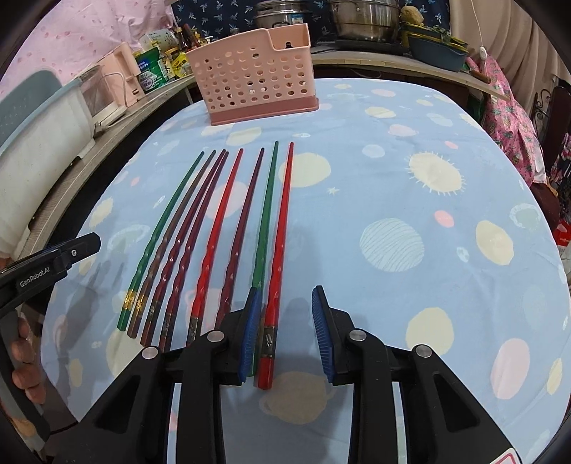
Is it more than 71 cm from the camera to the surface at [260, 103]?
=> no
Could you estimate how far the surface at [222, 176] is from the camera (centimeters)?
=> 22.9 cm
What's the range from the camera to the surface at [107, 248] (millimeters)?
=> 205 mm
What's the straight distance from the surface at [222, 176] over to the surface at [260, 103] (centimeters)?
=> 15.3 cm
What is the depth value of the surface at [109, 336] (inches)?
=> 5.5 in
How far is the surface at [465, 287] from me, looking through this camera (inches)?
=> 4.6 in
